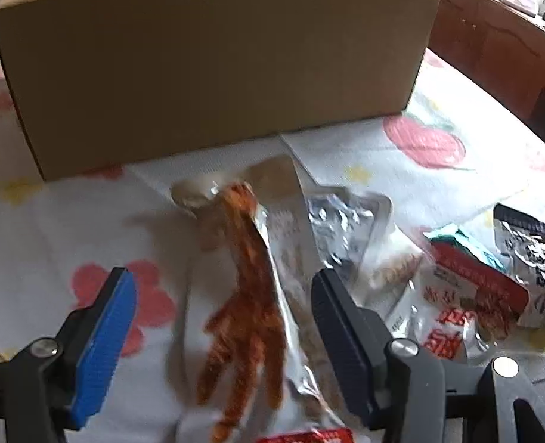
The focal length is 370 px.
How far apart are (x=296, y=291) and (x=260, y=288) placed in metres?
0.02

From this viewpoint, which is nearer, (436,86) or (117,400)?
(117,400)

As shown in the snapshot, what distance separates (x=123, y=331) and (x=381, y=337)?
0.239 feet

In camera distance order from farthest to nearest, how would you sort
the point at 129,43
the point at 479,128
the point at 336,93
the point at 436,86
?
the point at 436,86, the point at 479,128, the point at 336,93, the point at 129,43

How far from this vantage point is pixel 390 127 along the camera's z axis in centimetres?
29.3

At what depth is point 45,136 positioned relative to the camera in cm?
18.4

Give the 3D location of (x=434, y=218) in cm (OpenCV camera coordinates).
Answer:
(10.8, 0.0, 22.9)

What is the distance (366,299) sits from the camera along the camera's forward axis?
17.4cm

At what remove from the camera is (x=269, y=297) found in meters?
0.16

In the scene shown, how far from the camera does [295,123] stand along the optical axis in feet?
0.87

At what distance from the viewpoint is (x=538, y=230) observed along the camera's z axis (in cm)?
20.6

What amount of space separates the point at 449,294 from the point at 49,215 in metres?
0.23

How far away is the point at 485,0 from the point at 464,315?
1.43 m

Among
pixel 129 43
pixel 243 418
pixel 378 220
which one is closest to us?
pixel 243 418

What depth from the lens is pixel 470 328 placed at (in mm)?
158

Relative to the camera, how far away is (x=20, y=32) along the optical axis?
13.1 centimetres

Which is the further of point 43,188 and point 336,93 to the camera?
point 336,93

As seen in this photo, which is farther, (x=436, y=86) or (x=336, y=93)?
(x=436, y=86)

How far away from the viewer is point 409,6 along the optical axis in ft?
0.73

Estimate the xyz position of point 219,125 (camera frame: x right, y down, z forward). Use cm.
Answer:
(-3.5, -6.4, 23.6)

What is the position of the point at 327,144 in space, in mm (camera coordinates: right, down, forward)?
(41, -56, 267)

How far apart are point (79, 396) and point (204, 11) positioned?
0.598 feet

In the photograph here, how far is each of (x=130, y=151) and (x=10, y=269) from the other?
10.8cm
